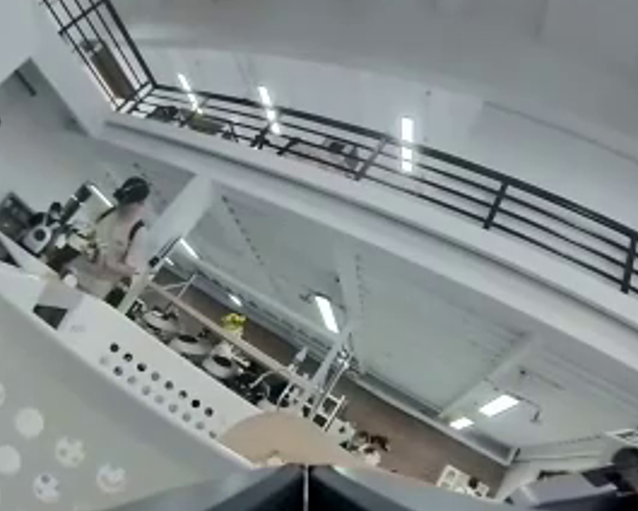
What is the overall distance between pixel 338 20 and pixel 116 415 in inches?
201.01

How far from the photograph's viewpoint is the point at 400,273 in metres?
3.129

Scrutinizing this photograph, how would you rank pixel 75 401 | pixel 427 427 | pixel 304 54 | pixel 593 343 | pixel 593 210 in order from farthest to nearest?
1. pixel 427 427
2. pixel 304 54
3. pixel 593 210
4. pixel 593 343
5. pixel 75 401

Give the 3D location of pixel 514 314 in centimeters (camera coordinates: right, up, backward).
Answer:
(147.6, -42.3, -256.8)

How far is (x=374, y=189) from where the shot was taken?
309.5 cm

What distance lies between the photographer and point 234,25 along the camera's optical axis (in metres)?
4.588

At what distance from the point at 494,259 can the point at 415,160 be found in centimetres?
135.5

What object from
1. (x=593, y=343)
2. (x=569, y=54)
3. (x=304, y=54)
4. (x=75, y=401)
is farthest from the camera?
(x=304, y=54)

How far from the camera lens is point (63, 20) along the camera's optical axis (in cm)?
361.8

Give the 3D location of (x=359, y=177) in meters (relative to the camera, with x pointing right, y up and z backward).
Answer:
(0.398, 0.761, -3.516)

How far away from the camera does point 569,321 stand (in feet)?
7.770

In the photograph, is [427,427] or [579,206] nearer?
[579,206]

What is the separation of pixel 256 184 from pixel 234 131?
4.311 ft

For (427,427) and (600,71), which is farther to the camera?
(427,427)

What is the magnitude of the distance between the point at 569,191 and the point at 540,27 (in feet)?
5.997

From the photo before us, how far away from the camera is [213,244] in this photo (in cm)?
537.2

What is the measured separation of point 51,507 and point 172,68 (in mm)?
6365

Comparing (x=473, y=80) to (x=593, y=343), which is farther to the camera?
(x=473, y=80)

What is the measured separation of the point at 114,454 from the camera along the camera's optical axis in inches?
3.63

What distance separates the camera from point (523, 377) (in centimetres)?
363.2

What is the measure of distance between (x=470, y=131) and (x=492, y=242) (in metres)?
1.639

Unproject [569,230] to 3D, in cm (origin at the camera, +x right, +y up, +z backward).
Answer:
(219.4, 25.6, -289.8)

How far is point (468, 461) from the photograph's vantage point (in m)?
5.485
